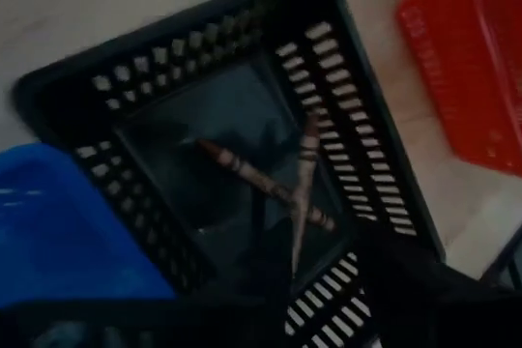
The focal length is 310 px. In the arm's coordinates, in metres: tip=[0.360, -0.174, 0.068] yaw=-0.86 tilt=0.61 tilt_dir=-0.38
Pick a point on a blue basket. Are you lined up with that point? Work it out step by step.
Blue basket: at (66, 254)
Spot straight below the gripper: (247, 202)
Error right in the picture ≈ -0.082 m
Error up in the picture ≈ -0.016 m
Picture right, in the arm's axes = (cos(yaw), sin(yaw)) = (cos(-0.86), sin(-0.86)) = (0.652, -0.758)
Picture up, in the arm's axes = (-sin(yaw), cos(yaw)) = (0.758, 0.652)
Move = error right · picture right + error up · picture up = -0.082 · (0.652, -0.758) + (-0.016) · (0.758, 0.652) = (-0.066, 0.052) m
Target = tip + move = (0.360, -0.174) + (-0.066, 0.052) = (0.294, -0.122) m
Length of the move = √((-0.066)² + 0.052²) = 0.084 m
Lined up (within 0.02 m)? 0.084 ≥ 0.02, so no
